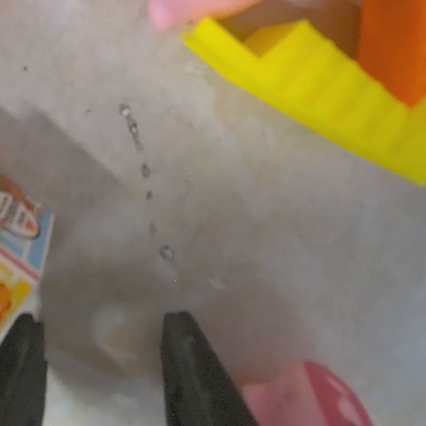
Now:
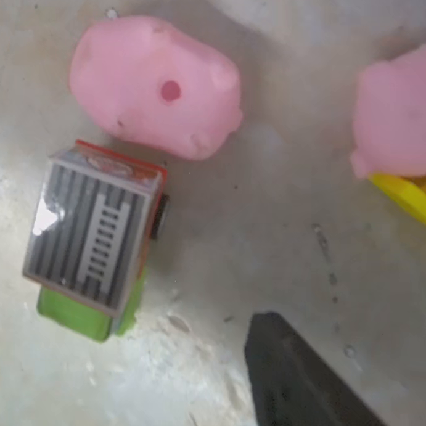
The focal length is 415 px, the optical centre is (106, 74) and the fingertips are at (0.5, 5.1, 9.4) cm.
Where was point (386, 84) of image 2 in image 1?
out of view
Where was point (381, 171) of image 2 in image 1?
[181, 13]
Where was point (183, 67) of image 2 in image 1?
out of view
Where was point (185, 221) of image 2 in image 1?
out of view
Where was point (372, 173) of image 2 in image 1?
[174, 23]
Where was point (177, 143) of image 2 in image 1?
out of view
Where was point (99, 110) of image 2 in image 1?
out of view
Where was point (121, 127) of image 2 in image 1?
out of view
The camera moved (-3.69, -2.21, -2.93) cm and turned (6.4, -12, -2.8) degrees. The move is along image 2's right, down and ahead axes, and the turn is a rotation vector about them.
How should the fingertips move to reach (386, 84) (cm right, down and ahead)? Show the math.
In image 1: out of view, so can't triangulate
Depth ≈ 9.1 cm
Right of the camera = (x − centre x) × depth ÷ focal length = (386 − 106) × 9.1 ÷ 415 = 6.1 cm
Down from the camera = (y − centre y) × depth ÷ focal length = (84 − 74) × 9.1 ÷ 415 = 0.2 cm
From the fingertips = (right, down, depth) − fingertips = (6.1, 0.2, 9.1) − (0.5, 5.1, 9.4) = (5.6, -4.9, -0.3) cm
Would closing now pinch that exact spot? no
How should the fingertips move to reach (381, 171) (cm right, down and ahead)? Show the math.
In image 1: (181, 13)
Lens distortion: small, but non-square pixels can throw off triangulation
Depth ≈ 9.8 cm
Right of the camera ≈ 6.5 cm
Down from the camera ≈ 2.1 cm
From the fingertips = (right, down, depth) − fingertips = (6.5, 2.1, 9.8) − (0.5, 5.1, 9.4) = (6.0, -3.0, 0.4) cm
Would closing now pinch that exact spot? no
